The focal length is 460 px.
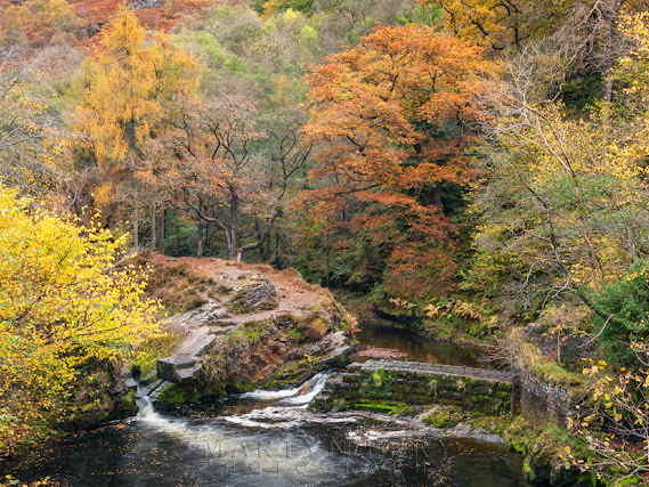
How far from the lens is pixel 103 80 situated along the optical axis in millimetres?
24449

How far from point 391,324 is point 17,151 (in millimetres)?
18867

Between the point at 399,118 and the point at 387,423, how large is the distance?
1409 cm

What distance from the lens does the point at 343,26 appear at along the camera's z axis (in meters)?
42.5

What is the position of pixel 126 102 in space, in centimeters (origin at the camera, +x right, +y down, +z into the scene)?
(-1061, -756, 2480)

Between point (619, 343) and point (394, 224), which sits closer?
point (619, 343)

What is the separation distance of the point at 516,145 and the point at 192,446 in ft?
46.8

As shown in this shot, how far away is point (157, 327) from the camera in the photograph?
10558 millimetres

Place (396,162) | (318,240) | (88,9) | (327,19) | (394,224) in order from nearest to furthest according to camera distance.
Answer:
(396,162) → (394,224) → (318,240) → (327,19) → (88,9)

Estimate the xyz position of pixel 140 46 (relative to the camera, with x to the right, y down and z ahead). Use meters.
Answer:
(-10.13, -10.89, 25.59)

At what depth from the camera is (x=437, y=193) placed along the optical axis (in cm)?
2404

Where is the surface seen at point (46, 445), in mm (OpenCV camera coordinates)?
(-6732, 4886, 11240)

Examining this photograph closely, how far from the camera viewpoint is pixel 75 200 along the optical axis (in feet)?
67.2

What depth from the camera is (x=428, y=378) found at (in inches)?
529

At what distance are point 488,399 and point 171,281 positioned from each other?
1386cm

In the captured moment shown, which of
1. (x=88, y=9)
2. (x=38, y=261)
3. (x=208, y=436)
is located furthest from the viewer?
(x=88, y=9)

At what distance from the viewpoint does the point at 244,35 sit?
43.9 meters

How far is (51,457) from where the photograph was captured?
10.6 metres

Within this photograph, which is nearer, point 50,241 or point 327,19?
point 50,241

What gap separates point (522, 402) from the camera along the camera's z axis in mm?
11371

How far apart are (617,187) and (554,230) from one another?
175 cm

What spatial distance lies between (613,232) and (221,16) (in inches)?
1854

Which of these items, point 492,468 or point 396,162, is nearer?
point 492,468
